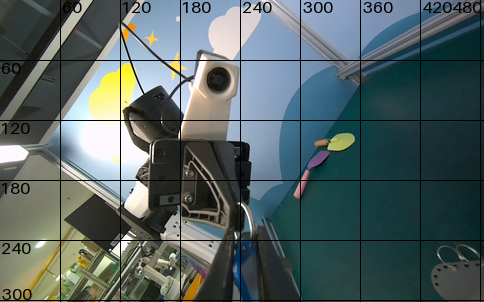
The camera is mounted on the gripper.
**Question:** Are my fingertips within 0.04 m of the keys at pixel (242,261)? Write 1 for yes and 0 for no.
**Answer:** 1

